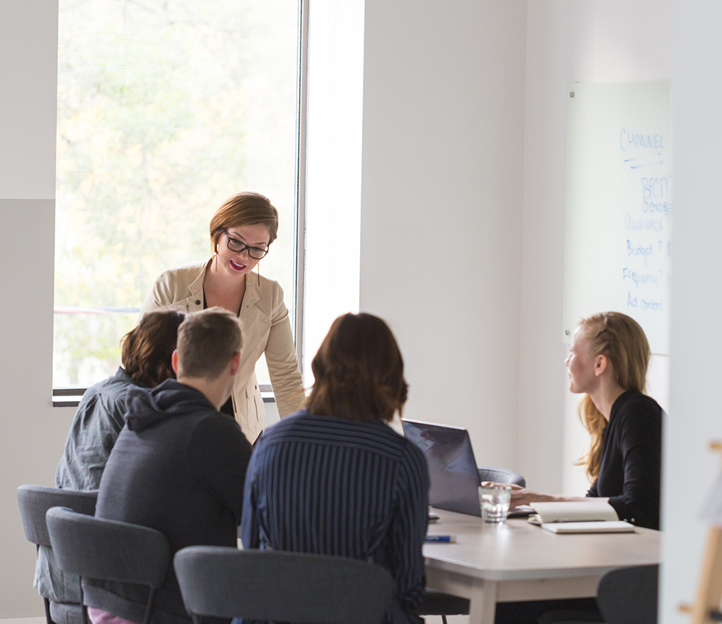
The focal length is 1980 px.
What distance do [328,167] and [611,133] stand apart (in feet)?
5.63

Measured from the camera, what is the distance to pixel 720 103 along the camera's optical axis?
341cm

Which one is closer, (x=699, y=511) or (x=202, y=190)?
(x=699, y=511)

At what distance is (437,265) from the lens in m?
8.78

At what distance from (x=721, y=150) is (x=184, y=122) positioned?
18.7 feet

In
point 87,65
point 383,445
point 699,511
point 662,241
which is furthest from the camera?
point 87,65

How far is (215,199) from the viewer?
903cm

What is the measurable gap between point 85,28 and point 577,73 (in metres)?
2.13

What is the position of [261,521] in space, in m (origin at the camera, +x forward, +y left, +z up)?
(4.24, 0.21, -0.45)

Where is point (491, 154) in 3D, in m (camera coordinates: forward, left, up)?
(8.90, -0.59, 0.71)

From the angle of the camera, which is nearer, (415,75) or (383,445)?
(383,445)

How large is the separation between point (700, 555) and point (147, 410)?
1689mm

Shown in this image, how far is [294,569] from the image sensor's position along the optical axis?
3.82 metres

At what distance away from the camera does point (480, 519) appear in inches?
211

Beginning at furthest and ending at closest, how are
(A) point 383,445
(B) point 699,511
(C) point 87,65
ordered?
(C) point 87,65, (A) point 383,445, (B) point 699,511

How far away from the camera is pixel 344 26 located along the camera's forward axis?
28.8 feet

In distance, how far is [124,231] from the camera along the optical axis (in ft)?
28.7

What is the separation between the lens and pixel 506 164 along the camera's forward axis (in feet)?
29.4

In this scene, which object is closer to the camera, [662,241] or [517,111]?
[662,241]

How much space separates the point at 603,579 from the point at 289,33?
5.63 metres

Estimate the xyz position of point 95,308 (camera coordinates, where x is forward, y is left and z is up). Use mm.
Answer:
(8634, 1158, 17)

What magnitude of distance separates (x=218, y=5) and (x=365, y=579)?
218 inches

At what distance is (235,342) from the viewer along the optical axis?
16.3 ft
